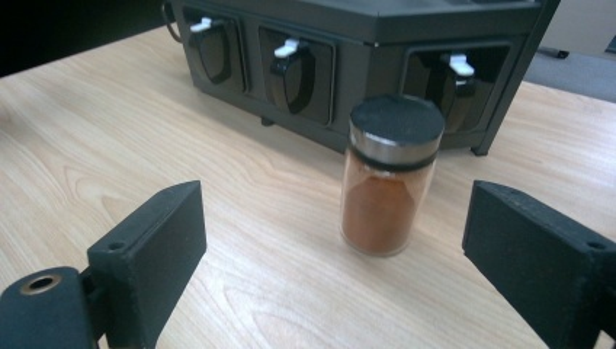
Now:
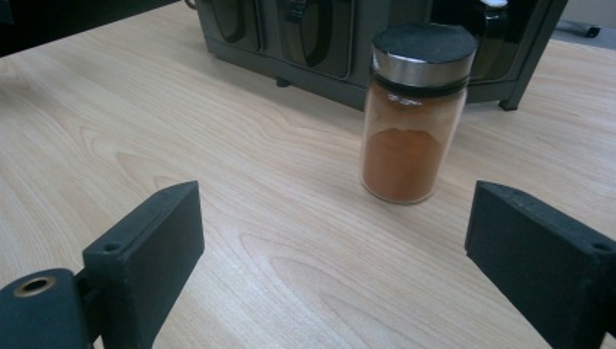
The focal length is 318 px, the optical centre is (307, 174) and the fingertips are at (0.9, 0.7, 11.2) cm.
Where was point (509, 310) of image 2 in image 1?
out of view
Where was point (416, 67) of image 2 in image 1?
[388, 148]
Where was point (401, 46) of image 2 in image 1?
[376, 124]
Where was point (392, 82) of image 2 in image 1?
[367, 156]
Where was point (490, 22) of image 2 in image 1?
[459, 87]
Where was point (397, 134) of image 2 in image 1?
[373, 197]
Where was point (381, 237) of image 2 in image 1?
[358, 291]
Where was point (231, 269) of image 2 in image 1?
[216, 325]
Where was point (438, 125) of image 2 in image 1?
[410, 193]
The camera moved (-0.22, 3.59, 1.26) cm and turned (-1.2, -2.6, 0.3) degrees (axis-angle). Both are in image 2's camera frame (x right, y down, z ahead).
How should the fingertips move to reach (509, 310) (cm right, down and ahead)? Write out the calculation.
In image 1: out of view, so can't triangulate
Estimated depth ≈ 17.6 cm
Right of the camera = (x − centre x) × depth / focal length = (509 − 307) × 17.6 / 318 = 11.2 cm
Down from the camera = (y − centre y) × depth / focal length = (310 − 174) × 17.6 / 318 = 7.5 cm
Offset = (right, down, depth) − fingertips = (11.2, 7.5, 17.6) − (0.9, 0.7, 11.2) = (10.3, 6.8, 6.4) cm
Between the fingers? no
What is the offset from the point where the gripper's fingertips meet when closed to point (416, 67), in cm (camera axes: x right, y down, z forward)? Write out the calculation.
In image 1: (388, 148)
Lens distortion: small
Without the rotation = (388, 148) rotated by (1.2, 2.6, -0.3) degrees = (404, 140)
Disparity in y = 140 − 67 = 73 px
Pixels from centre = 140 − 174 = -34 px
Depth = (focal length × move down − pixels from centre × move ahead) / disparity = (318 × 3.59 − (-34) × 1.26) / 73 = (1141.62 − (-42.84)) / 73 = 1184.46 / 73 = 16.2 cm
Right of the camera = (x − centre x) × depth / focal length = (416 − 307) × 16.2 / 318 = 5.6 cm
Down from the camera = (y − centre y) × depth / focal length = (67 − 174) × 16.2 / 318 = -5.5 cm
Offset = (right, down, depth) − fingertips = (5.6, -5.5, 16.2) − (0.9, 0.7, 11.2) = (4.7, -6.2, 5.0) cm
Between the fingers? no
